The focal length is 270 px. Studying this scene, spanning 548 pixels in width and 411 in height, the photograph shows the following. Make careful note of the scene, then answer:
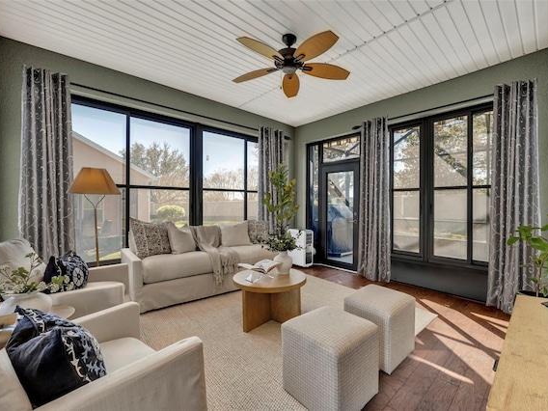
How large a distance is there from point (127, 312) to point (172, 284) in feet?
5.10

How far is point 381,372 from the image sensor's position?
1869mm

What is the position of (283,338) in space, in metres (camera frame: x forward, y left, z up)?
(1.67, -0.06, -0.81)

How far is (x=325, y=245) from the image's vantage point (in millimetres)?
5162

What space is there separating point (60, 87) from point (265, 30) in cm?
234

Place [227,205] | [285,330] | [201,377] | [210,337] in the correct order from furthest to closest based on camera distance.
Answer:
[227,205], [210,337], [285,330], [201,377]

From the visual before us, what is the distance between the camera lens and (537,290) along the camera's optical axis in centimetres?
182

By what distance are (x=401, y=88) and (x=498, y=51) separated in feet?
3.59

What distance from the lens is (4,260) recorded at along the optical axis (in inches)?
73.6

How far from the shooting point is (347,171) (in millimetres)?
4790

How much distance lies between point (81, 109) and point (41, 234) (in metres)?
1.55

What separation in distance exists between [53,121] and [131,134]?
0.87m

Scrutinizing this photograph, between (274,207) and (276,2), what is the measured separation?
5.68ft

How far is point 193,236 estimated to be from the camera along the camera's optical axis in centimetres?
373

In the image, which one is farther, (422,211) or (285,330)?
(422,211)

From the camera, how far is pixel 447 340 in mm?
2283

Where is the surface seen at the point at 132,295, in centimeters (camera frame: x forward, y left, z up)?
(293, 148, -95)

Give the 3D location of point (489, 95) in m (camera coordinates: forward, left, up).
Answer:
(3.06, -2.50, 1.28)

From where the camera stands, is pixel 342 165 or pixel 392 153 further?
pixel 342 165

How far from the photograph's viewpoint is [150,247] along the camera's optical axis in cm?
330

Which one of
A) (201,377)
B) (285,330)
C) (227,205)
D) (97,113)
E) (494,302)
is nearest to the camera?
(201,377)

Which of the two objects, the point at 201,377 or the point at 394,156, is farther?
the point at 394,156

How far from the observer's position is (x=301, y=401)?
1.59 meters
